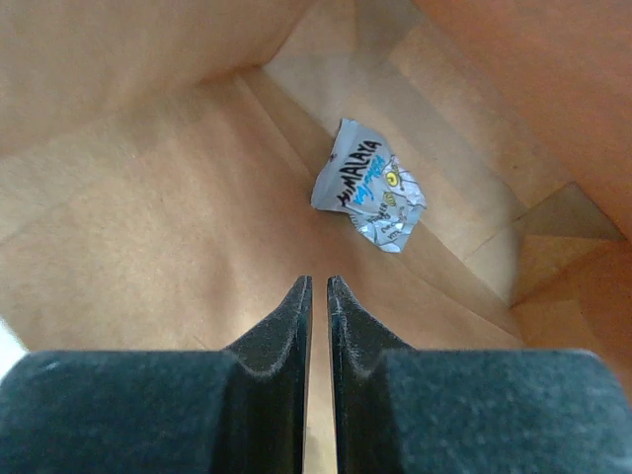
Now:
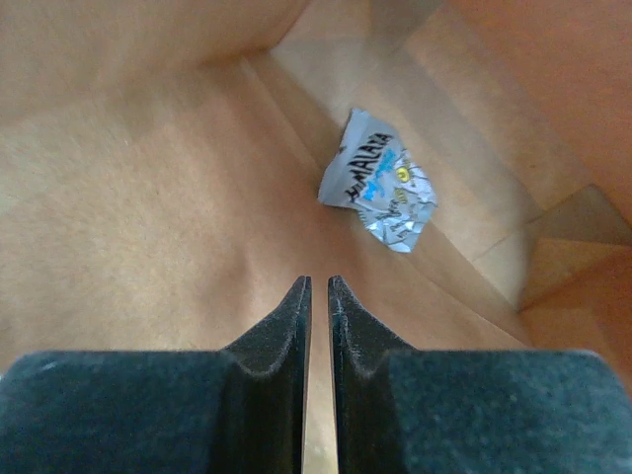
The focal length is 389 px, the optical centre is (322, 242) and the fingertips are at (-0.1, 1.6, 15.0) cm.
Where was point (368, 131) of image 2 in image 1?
[358, 139]
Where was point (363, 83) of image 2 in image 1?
[352, 94]
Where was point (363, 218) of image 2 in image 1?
[355, 221]
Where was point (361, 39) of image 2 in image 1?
[348, 54]
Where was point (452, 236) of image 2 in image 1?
[442, 236]
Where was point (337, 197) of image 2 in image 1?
[329, 201]
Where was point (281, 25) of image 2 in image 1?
[274, 42]
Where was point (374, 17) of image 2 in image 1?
[359, 32]
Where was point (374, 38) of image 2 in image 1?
[360, 52]
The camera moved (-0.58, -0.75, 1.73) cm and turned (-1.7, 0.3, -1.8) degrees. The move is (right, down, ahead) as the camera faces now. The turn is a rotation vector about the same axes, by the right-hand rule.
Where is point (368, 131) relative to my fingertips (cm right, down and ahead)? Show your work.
Match in image 1: (358, 139)
Lens distortion: small
With the camera's turn undone = (358, 139) rotated by (1.7, -0.3, 1.8) degrees = (360, 128)
Shift in x = 360 - 368 = -8 px, too small to triangulate
Depth by eye ≈ 31.0 cm
Right of the camera = (x - centre x) · depth / focal length = (368 - 322) · 31.0 / 389 = 3.7 cm
Down from the camera = (y - centre y) · depth / focal length = (131 - 242) · 31.0 / 389 = -8.8 cm
Offset = (right, down, depth) - fingertips = (3.7, -8.8, 31.0) - (-0.1, 1.6, 15.0) = (3.8, -10.4, 16.0) cm
Between the fingers? no
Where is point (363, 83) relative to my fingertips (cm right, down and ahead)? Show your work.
Match in image 1: (352, 94)
Lens distortion: small
With the camera's turn undone = (352, 94) rotated by (1.7, -0.3, 1.8) degrees = (355, 82)
Shift in x = 355 - 363 = -8 px, too small to triangulate
Depth by eye ≈ 32.0 cm
Right of the camera = (x - centre x) · depth / focal length = (363 - 322) · 32.0 / 389 = 3.4 cm
Down from the camera = (y - centre y) · depth / focal length = (83 - 242) · 32.0 / 389 = -13.1 cm
Offset = (right, down, depth) - fingertips = (3.4, -13.1, 32.0) - (-0.1, 1.6, 15.0) = (3.5, -14.7, 17.0) cm
Between the fingers? no
